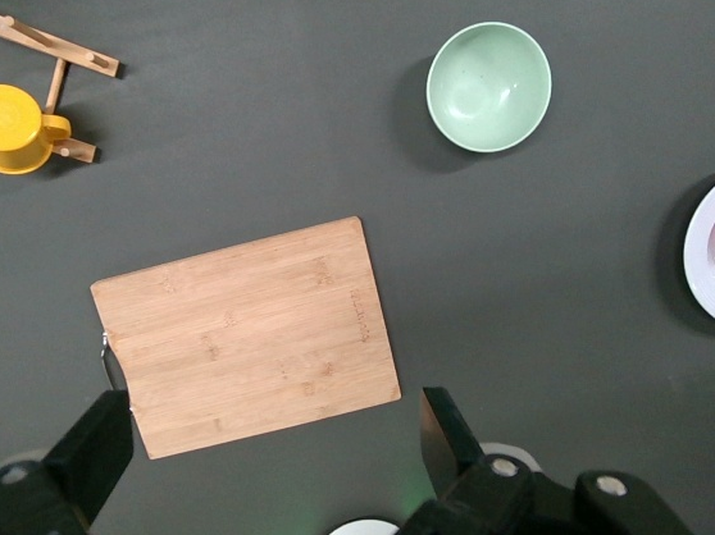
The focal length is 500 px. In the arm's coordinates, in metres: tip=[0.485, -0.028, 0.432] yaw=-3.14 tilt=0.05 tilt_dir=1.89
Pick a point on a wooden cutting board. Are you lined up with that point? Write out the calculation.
Wooden cutting board: pixel (258, 337)
Spot straight below the gripper: (294, 237)
Error right in the image ~ -0.048 m
Error up in the image ~ -0.124 m
Image right, in the arm's axes = (cos(yaw), sin(yaw)) = (cos(-3.14), sin(-3.14)) = (-1.000, -0.002)
Image up, in the arm's axes = (-sin(yaw), cos(yaw)) = (0.002, -1.000)
Move = error right * image right + error up * image up = -0.048 * (-1.000, -0.002) + (-0.124) * (0.002, -1.000) = (0.048, 0.124) m
Goal = tip + move = (0.485, -0.028) + (0.048, 0.124) = (0.533, 0.096) m
Length of the move = sqrt(0.048**2 + 0.124**2) = 0.133 m
Lined up (within 0.02 m)? 0.133 >= 0.02, so no
